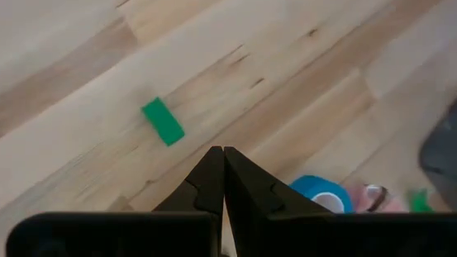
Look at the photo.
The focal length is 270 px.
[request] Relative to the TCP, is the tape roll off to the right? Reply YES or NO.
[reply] YES
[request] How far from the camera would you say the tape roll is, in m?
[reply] around 0.25 m
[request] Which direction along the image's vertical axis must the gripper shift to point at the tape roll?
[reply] down
